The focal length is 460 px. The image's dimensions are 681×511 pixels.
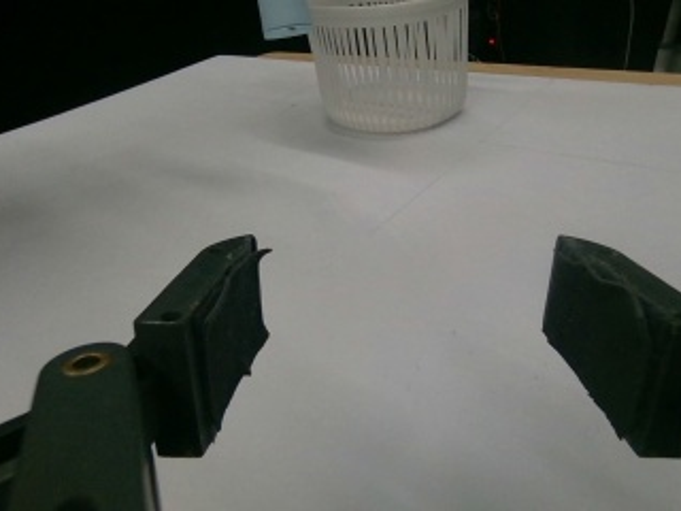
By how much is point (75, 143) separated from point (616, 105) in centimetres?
48.9

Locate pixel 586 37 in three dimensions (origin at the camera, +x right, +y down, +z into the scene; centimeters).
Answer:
(77.9, -69.2, 141.3)

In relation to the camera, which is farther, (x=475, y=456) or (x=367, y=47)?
(x=367, y=47)

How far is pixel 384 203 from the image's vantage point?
28.2 cm

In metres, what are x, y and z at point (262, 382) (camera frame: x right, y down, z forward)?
(-0.031, 0.051, 0.188)

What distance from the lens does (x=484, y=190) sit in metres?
0.274

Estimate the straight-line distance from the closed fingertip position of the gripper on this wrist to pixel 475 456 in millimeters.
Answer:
75

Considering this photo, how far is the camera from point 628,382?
0.233 feet

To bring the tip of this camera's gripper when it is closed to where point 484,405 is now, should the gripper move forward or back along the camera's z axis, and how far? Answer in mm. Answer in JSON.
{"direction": "forward", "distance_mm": 49}

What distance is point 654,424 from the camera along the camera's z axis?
68 mm

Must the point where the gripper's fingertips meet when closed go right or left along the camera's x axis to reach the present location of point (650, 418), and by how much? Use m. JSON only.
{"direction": "right", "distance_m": 0.032}

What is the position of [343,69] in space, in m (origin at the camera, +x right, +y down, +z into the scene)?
(0.003, -0.139, 0.344)

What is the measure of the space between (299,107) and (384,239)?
0.253m

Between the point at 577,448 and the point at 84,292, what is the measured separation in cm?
24.8

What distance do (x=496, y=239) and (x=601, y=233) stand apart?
0.051 metres

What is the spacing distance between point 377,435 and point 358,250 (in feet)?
0.361

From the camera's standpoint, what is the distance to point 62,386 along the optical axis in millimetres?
64

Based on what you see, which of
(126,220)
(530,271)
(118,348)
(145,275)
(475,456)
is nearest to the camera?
(118,348)

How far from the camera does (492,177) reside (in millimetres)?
285

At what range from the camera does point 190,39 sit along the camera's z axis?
105.4 cm

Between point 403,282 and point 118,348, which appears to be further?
point 403,282

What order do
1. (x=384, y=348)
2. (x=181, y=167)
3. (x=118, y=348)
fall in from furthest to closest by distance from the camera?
(x=181, y=167) → (x=384, y=348) → (x=118, y=348)

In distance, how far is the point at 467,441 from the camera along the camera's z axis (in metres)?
0.152

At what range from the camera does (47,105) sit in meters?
0.832

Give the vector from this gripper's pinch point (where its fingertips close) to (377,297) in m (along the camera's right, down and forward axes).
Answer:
(0.002, 0.013, 0.104)

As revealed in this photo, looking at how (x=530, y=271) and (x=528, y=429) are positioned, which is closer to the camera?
(x=528, y=429)

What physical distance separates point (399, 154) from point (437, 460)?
9.18 inches
